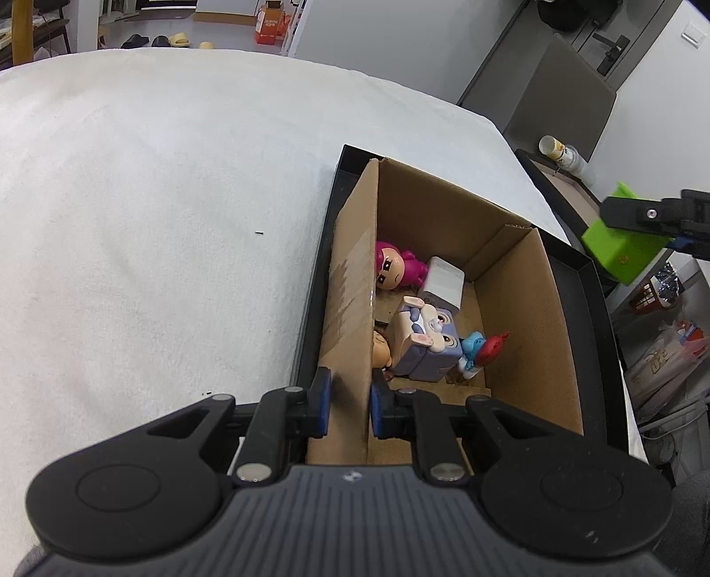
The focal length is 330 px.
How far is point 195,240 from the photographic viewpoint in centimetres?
25.0

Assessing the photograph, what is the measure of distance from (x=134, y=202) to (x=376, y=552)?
0.32 meters

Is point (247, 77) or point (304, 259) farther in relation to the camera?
point (247, 77)

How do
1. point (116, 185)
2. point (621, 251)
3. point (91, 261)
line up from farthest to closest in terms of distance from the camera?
1. point (116, 185)
2. point (91, 261)
3. point (621, 251)

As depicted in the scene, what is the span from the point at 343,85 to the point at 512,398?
0.58 m

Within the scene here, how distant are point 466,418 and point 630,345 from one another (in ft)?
3.45

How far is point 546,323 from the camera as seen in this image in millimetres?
221

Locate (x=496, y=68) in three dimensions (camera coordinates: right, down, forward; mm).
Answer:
(734, -1162, 1252)

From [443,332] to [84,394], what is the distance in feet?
0.83

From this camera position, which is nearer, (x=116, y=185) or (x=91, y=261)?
(x=91, y=261)

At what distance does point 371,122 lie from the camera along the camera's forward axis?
471 mm

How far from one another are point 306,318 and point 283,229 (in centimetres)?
10.5

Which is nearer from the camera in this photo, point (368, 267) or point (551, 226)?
point (368, 267)

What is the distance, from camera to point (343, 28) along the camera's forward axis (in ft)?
3.88

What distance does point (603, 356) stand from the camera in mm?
369

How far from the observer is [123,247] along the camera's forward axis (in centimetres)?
22.1

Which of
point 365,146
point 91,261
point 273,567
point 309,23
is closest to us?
point 273,567

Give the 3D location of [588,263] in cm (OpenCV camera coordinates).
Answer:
(38.3, -5.6, 43.3)

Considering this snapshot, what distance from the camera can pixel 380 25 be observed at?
1168 mm

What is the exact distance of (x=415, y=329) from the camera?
0.22 meters

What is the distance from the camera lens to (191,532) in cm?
4.0

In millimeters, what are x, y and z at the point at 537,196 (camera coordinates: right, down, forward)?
(363, -199, 552)

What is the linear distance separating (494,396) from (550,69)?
913 millimetres
